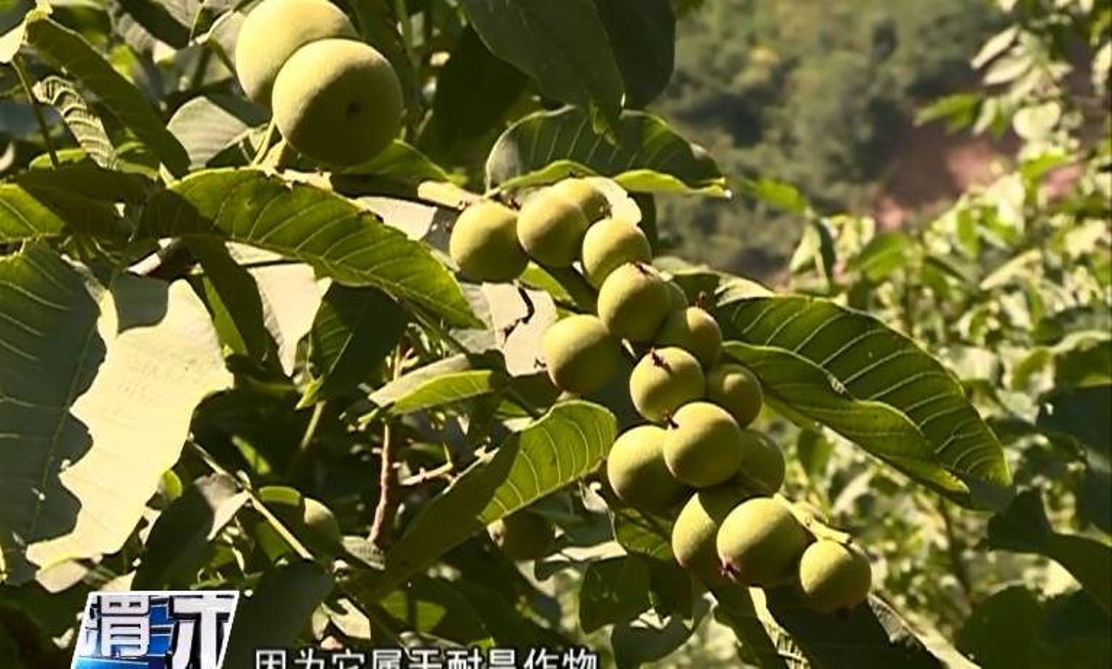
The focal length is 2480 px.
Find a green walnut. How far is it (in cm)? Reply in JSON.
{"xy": [338, 102], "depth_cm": 83.0}
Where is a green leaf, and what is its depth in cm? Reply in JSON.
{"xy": [306, 233], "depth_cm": 85.0}
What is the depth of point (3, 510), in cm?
72.9
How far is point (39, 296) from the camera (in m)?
0.809
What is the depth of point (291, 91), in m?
0.838
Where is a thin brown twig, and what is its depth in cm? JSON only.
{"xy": [387, 469], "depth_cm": 109.4}
